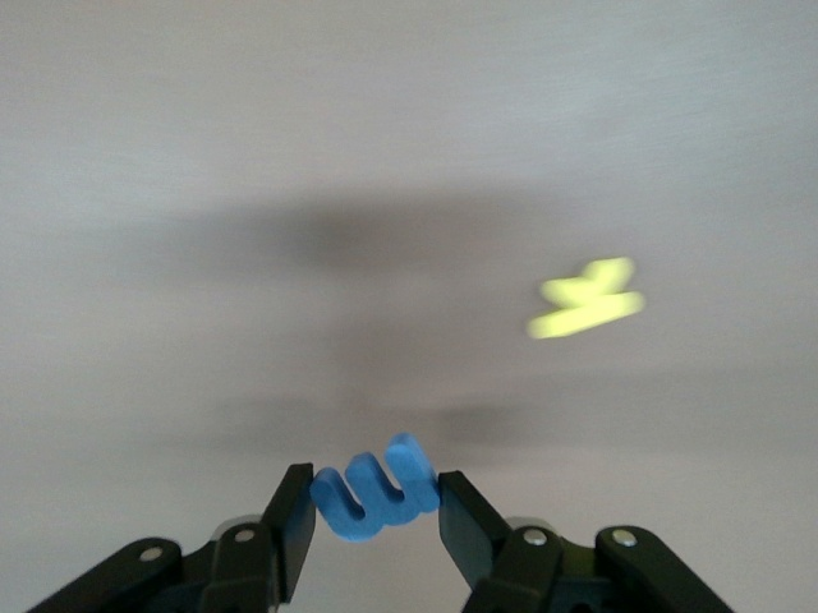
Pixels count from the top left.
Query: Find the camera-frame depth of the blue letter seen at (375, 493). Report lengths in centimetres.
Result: The depth is 14.2 centimetres.
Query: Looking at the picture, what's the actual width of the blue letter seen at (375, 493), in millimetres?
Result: My estimate is 23 millimetres.
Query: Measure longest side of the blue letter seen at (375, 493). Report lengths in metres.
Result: Around 0.034 metres, longest side.
